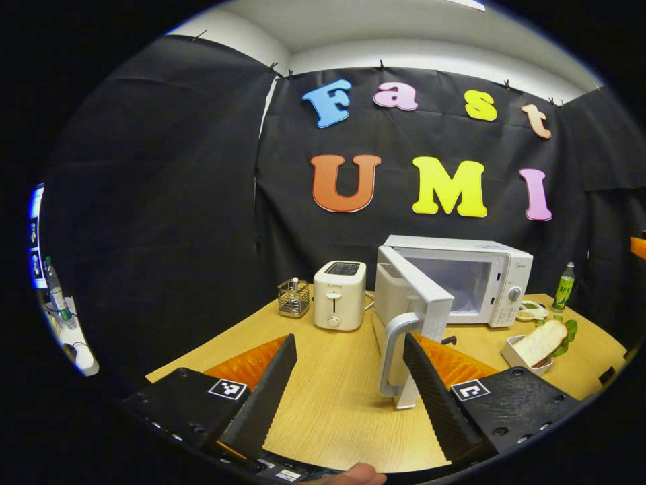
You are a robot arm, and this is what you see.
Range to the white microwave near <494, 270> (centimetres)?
Maybe 37.6 cm.
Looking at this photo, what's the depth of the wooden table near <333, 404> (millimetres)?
241 mm or so.
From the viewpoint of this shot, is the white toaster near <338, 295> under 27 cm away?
No.
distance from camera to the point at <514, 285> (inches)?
Depth: 13.8 in.
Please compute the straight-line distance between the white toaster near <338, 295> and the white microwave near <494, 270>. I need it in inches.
My estimate is 14.7 in.
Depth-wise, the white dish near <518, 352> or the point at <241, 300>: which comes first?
The white dish near <518, 352> is nearer.
